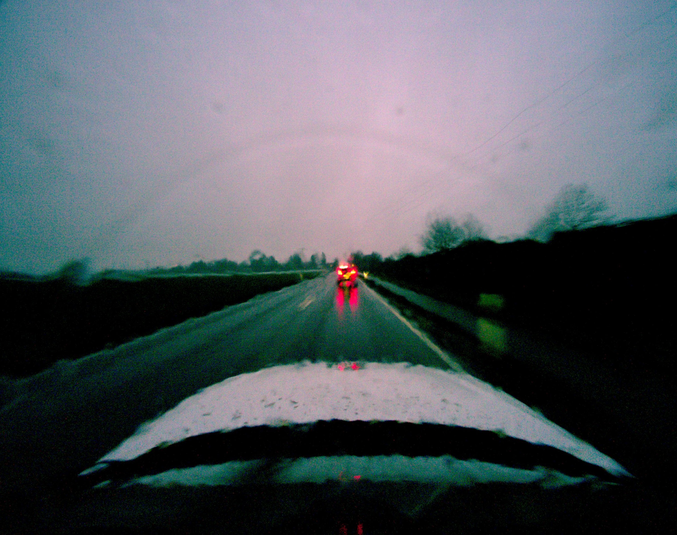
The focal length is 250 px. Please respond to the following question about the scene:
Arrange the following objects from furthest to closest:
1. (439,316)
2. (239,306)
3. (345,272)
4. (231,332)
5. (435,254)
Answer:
(435,254), (345,272), (239,306), (439,316), (231,332)

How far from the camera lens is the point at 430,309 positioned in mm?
9027

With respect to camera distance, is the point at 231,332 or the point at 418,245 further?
the point at 418,245

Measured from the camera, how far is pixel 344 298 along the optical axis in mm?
21514

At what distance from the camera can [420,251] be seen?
27.3m

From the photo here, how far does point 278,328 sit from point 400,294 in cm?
809

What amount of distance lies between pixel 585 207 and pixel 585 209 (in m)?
0.24

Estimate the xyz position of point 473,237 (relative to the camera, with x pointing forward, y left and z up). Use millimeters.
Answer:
(31177, -16035, 3429)

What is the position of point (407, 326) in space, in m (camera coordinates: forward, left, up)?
(6.67, -1.69, -1.56)

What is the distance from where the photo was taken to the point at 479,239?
3000 cm

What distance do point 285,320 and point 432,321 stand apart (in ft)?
14.4

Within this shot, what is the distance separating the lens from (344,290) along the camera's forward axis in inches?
852

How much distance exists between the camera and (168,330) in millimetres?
7275

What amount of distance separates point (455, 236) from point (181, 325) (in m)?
30.1

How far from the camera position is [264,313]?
29.1 ft

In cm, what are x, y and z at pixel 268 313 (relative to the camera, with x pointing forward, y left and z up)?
(886, 262, -165)

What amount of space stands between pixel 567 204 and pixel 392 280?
806 inches

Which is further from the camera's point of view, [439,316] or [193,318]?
[193,318]

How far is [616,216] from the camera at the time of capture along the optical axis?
396 inches

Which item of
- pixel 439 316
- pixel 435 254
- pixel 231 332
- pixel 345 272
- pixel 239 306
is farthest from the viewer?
pixel 435 254

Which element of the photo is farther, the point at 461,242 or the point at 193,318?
the point at 461,242

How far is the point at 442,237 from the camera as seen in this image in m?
26.3

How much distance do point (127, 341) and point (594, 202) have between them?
1511 inches
